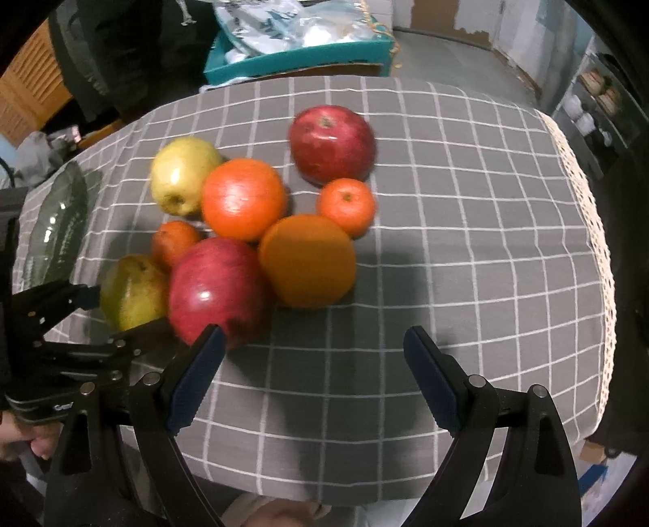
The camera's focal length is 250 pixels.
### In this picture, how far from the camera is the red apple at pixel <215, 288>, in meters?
Along the camera's viewing axis, the red apple at pixel <215, 288> is 0.125 metres out.

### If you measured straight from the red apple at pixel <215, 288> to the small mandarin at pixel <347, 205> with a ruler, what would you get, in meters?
The distance of the red apple at pixel <215, 288> from the small mandarin at pixel <347, 205> is about 0.099 metres.

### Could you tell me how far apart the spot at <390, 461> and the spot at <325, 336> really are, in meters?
The spot at <325, 336> lies at a distance from the spot at <390, 461> of about 0.104 metres.

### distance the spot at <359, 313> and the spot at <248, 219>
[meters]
As the crow flies, the spot at <359, 313> to the spot at <248, 219> is 0.103 metres.

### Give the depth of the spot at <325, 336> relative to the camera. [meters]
From where the picture was taken, the spot at <325, 336> is about 0.171 metres away.

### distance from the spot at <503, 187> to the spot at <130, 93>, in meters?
The real-world distance between the spot at <503, 187> and the spot at <130, 93> is approximately 0.737 metres.

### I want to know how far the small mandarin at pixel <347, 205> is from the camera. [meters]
From where the picture was taken, the small mandarin at pixel <347, 205> is about 0.164 metres away.

